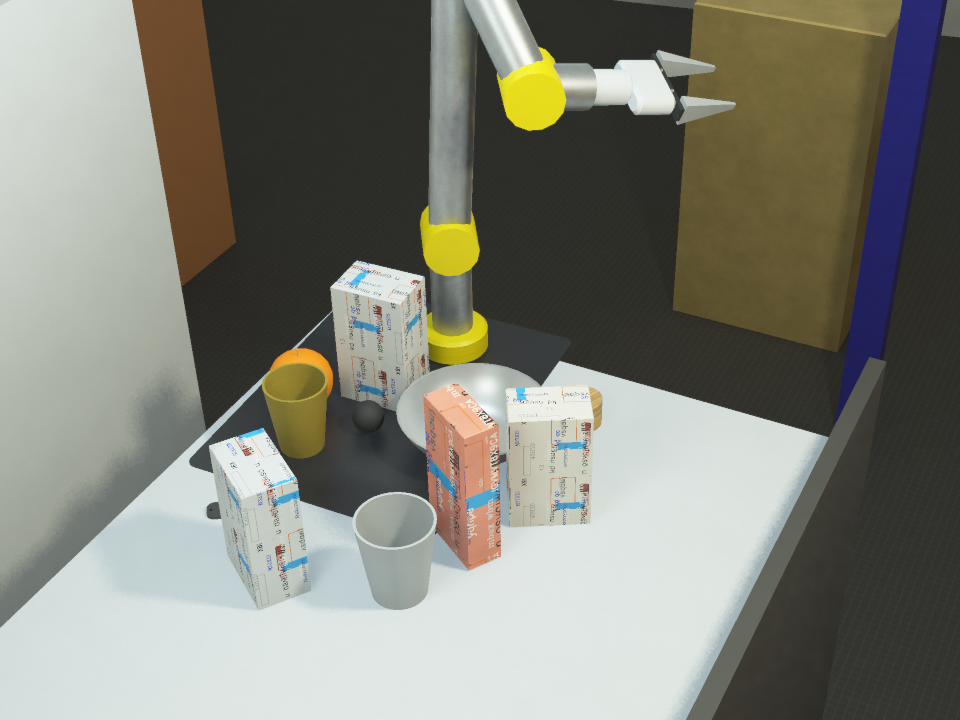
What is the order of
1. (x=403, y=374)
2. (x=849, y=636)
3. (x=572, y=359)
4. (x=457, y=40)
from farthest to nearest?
(x=572, y=359)
(x=849, y=636)
(x=403, y=374)
(x=457, y=40)

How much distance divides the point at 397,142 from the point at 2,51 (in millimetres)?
2337

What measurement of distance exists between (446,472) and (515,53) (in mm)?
466

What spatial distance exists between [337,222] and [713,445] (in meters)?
2.097

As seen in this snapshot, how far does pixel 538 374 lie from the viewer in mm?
1860

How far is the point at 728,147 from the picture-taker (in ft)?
9.935

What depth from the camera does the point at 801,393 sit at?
3.070 meters

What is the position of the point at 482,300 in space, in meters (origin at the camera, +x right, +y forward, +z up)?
(0.006, 3.382, 0.139)

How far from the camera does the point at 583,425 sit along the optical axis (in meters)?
1.548

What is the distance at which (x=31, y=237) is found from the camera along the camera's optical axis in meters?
1.854

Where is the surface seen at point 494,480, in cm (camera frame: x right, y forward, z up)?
(1.5, 152.1, -12.7)

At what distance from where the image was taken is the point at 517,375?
5.838 ft

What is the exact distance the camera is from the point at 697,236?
3.185m

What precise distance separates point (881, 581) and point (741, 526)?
1.106m

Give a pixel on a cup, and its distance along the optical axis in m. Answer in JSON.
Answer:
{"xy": [397, 566], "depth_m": 1.481}

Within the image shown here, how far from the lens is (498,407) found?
1787mm

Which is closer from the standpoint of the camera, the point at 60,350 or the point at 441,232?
the point at 441,232

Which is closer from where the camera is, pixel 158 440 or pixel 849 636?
pixel 158 440
